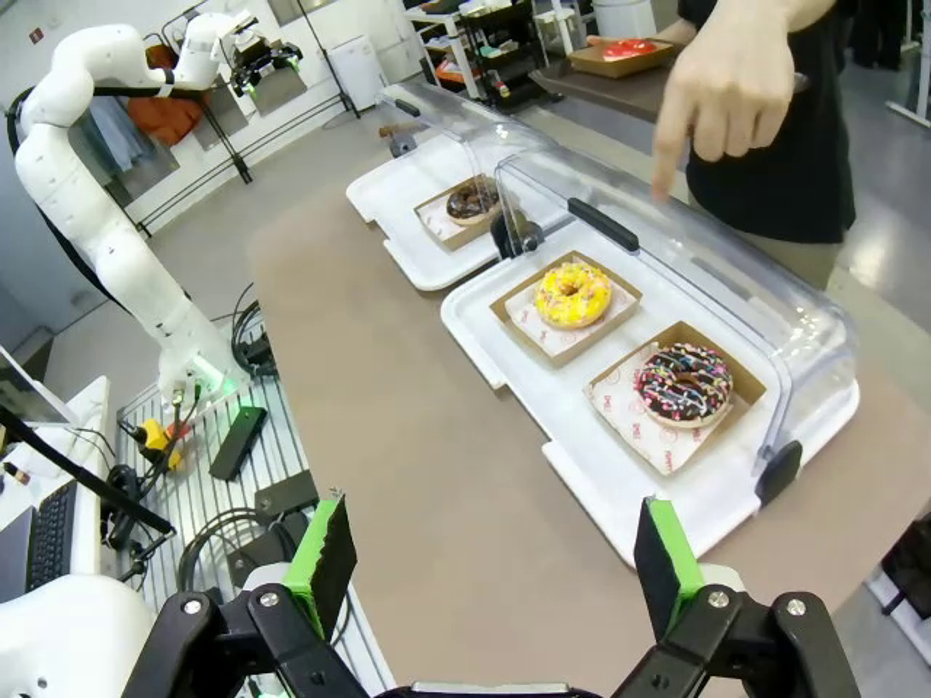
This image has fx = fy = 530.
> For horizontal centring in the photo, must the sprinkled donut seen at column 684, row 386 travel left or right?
Left
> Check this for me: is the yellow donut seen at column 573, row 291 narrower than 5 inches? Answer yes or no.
Yes
